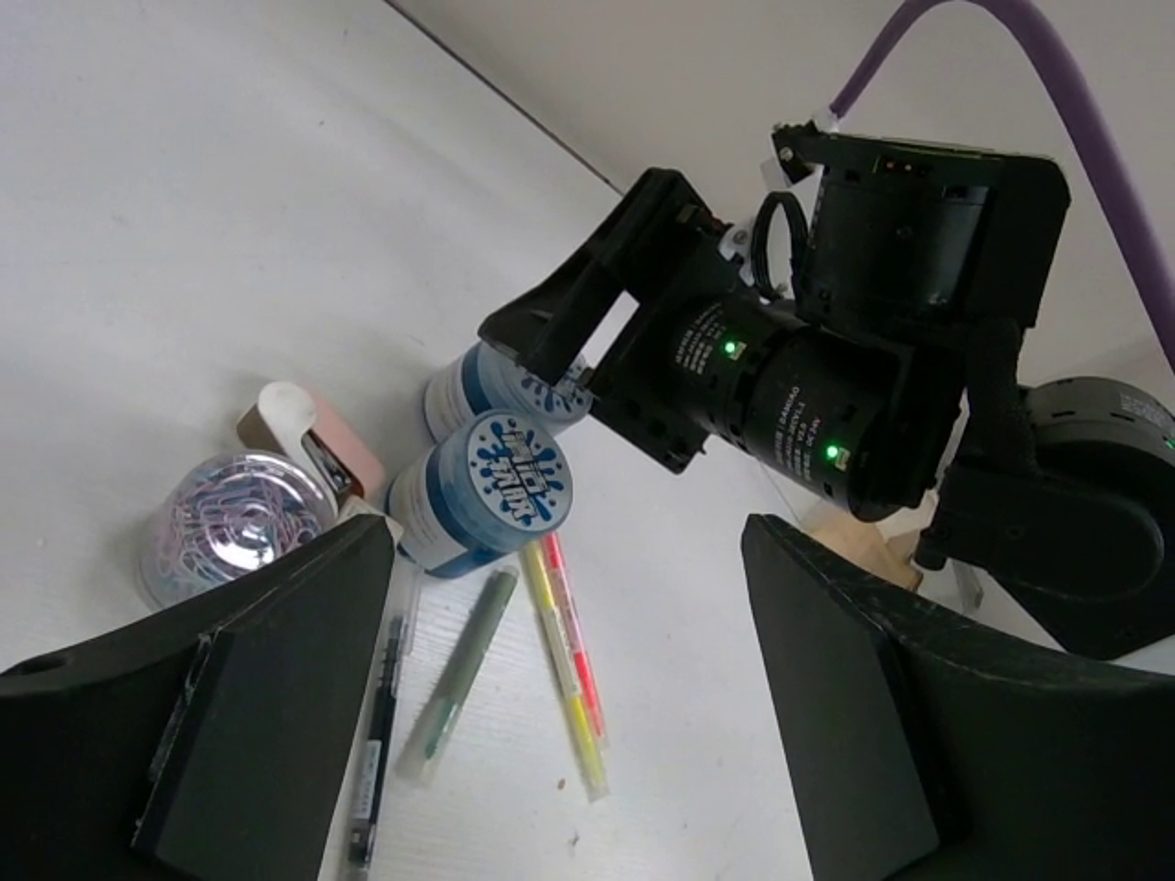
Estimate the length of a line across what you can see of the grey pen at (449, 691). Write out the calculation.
Physical size ≈ 11.0 cm
Edge pixels: (411, 777), (506, 568)
Size in pixels = √((506 - 411)² + (777 - 568)²) = 230 px
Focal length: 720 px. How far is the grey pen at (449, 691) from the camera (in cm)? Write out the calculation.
Depth = focal length × physical size / size in pixels = 720 × 11.0 / 230 = 34.4 cm
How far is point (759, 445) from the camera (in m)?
0.251
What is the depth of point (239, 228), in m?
0.359
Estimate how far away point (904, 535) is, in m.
0.621
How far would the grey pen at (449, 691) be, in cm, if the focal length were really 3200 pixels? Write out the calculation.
Depth = focal length × physical size / size in pixels = 3200 × 11.0 / 230 = 153.0 cm
